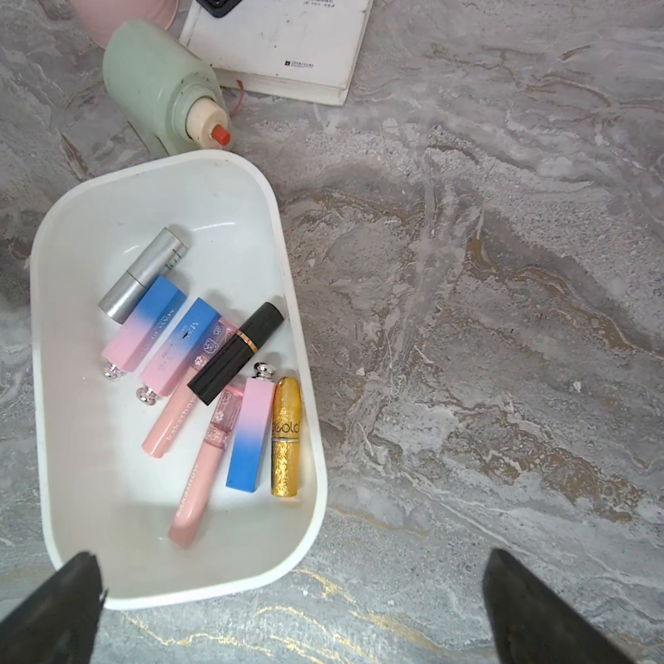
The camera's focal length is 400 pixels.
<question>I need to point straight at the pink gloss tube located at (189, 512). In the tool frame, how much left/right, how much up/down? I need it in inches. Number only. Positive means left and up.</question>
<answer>[+3.0, -4.9]</answer>
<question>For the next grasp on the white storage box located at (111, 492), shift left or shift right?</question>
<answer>left</answer>
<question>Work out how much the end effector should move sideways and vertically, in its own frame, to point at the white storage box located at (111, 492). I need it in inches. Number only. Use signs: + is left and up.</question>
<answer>[+5.2, -4.8]</answer>
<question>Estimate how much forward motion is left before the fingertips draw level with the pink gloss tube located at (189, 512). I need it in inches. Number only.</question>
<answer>5.2</answer>
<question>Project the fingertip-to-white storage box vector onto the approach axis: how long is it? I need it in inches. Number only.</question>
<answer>5.7</answer>
